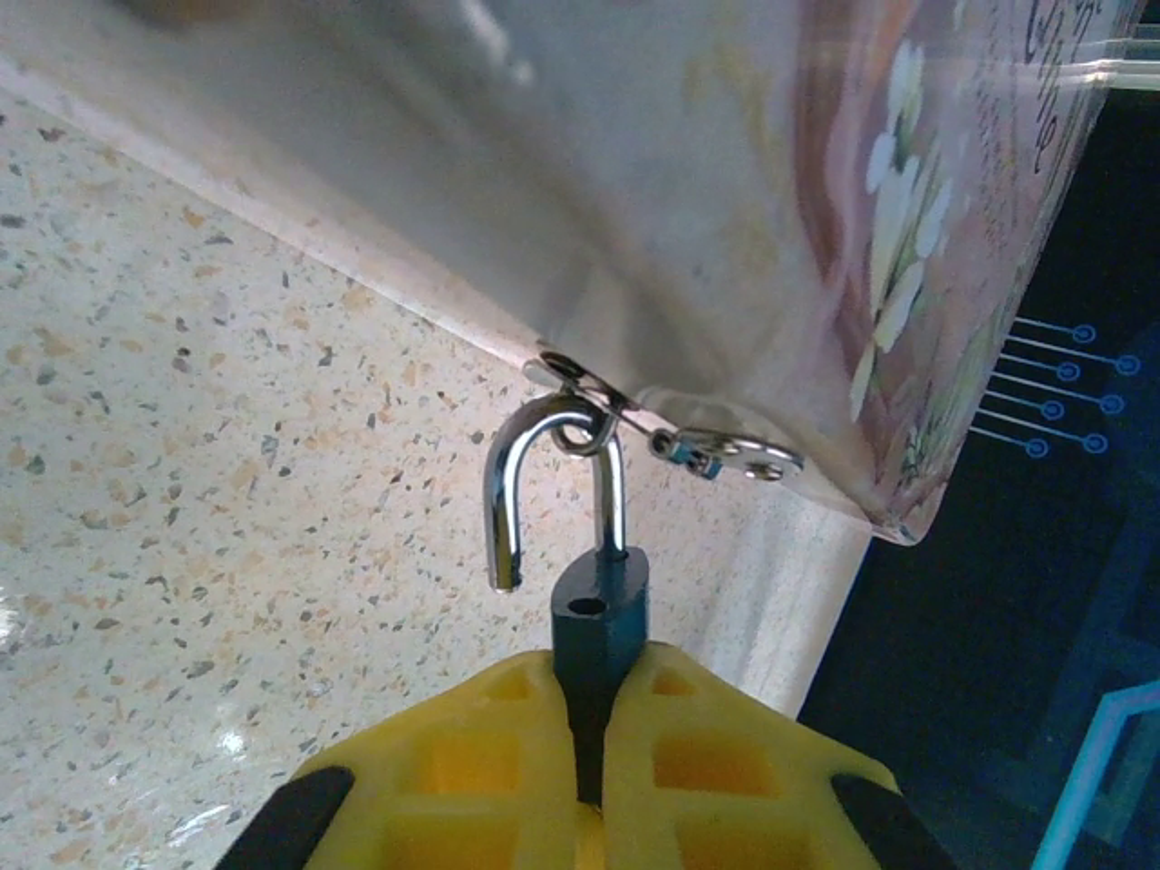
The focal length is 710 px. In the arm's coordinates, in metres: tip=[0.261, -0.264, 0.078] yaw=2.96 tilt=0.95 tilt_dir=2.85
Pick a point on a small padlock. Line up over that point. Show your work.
Small padlock: pixel (600, 609)
Spot straight below the gripper: (294, 509)
Error right in the image ≈ 0.000 m
Error up in the image ≈ 0.016 m (measured parallel to the ground, though from here the point appears below the landing spot)
Image right, in the arm's axes = (cos(yaw), sin(yaw)) = (cos(2.96), sin(2.96)) = (-0.984, 0.181)
Image up, in the arm's axes = (-sin(yaw), cos(yaw)) = (-0.181, -0.984)
Move = error right × image right + error up × image up = 0.000 × (-0.984, 0.181) + 0.016 × (-0.181, -0.984) = (-0.003, -0.016) m
New position = tip + move = (0.261, -0.264) + (-0.003, -0.016) = (0.258, -0.280) m
Length of the move = √((-0.003)² + (-0.016)²) = 0.016 m
Lined up before moving (within 0.02 m)? 0.016 < 0.02, so yes
